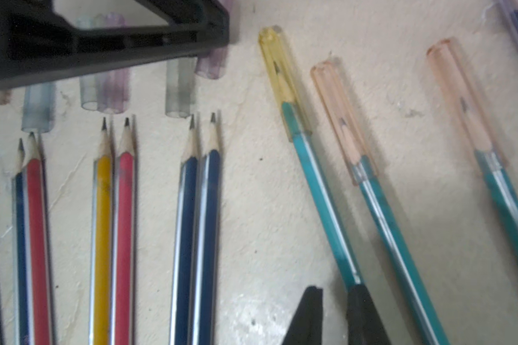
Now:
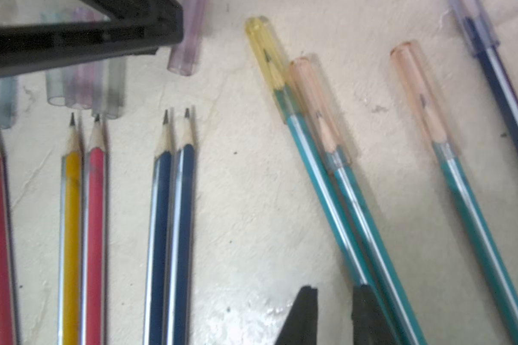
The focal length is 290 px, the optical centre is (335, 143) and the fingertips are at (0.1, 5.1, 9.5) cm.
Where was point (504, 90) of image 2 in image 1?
out of view
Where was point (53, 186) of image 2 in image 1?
[86, 189]
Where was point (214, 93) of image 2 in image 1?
[240, 97]
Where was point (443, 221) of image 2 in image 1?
[487, 240]
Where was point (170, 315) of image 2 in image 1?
[195, 324]
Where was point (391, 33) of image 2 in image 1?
[427, 30]
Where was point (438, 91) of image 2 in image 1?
[481, 94]
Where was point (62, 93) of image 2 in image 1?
[95, 98]
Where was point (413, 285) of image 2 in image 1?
[451, 309]
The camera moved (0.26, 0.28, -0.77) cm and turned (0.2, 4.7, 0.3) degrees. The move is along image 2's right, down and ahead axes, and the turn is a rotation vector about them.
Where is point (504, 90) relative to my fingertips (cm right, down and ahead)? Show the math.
Match in image 1: out of view, so can't triangulate
Estimated depth ≈ 11.1 cm
Right of the camera = (x - centre x) * depth / focal length = (504 - 335) * 11.1 / 290 = 6.5 cm
Down from the camera = (y - centre y) * depth / focal length = (90 - 143) * 11.1 / 290 = -2.0 cm
Offset = (right, down, depth) - fingertips = (6.5, -2.0, 11.1) - (0.1, 5.1, 9.5) = (6.4, -7.1, 1.6) cm
Would the fingertips close on that exact spot? no
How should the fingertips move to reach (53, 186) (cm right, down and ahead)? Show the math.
Match in image 1: (86, 189)
Lens distortion: small
Without the rotation = (86, 189) rotated by (-0.2, -4.7, -0.3) degrees = (42, 195)
Disparity in x = 42 - 53 = -11 px
Pixels from centre = 42 - 335 = -293 px
Depth = (focal length * move right - pixels from centre * move ahead) / disparity = (290 * 0.26 - (-293) * (-0.77)) / (-11) = (75.4 - 225.61) / (-11) = -150.21 / (-11) = 13.7 cm
Right of the camera ≈ -13.4 cm
Down from the camera ≈ 1.9 cm
Offset = (right, down, depth) - fingertips = (-13.4, 1.9, 13.7) - (0.1, 5.1, 9.5) = (-13.5, -3.2, 4.2) cm
Would the fingertips close on that exact spot? no
